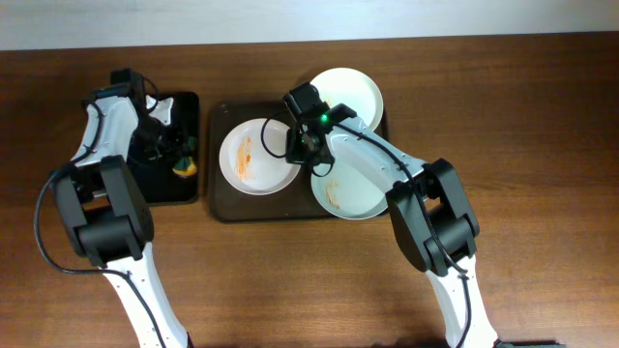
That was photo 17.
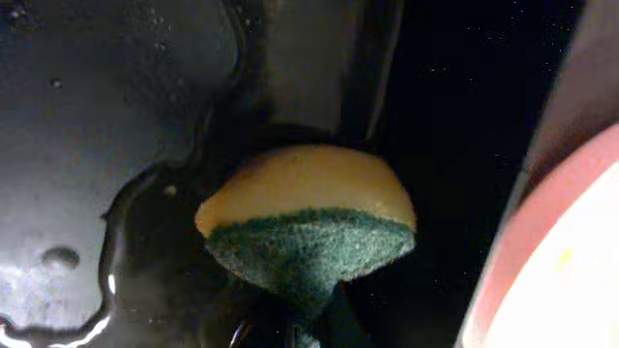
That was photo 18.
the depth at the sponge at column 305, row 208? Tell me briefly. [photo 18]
Maybe 2.8 inches.
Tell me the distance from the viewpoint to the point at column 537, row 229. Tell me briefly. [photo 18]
Around 5.2 inches.
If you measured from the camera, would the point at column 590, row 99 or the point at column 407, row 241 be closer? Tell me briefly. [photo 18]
It's the point at column 407, row 241.
